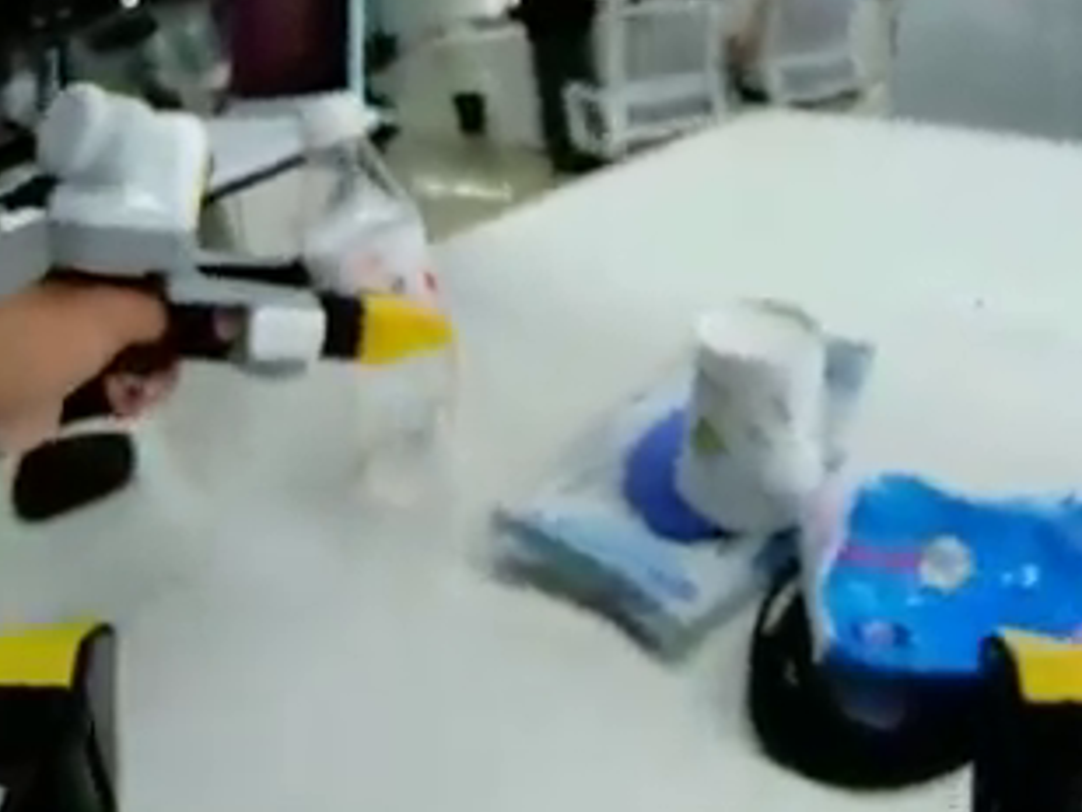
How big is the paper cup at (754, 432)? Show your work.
Actual span ≈ 9.7 cm
Edges: (740, 529), (774, 304)
Span in the image = √((774 - 740)² + (529 - 304)²) = 228 px
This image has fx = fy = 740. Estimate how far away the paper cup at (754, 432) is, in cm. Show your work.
Depth = focal length · actual span / span in the image = 740 · 9.7 / 228 = 31.5 cm
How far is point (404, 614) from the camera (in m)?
0.30
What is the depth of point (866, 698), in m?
0.20
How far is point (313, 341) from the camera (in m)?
0.30
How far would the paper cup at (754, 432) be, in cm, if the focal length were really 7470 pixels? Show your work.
Depth = focal length · actual span / span in the image = 7470 · 9.7 / 228 = 317.8 cm
